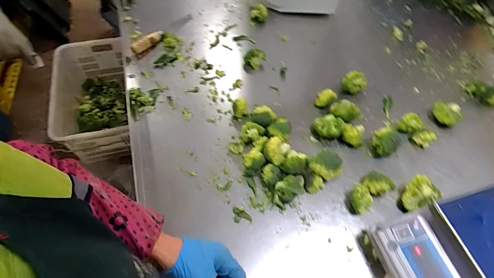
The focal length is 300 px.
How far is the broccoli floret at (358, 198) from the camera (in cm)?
57.8
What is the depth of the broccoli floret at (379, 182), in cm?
59.5
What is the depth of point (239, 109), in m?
0.648
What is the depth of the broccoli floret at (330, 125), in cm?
65.2
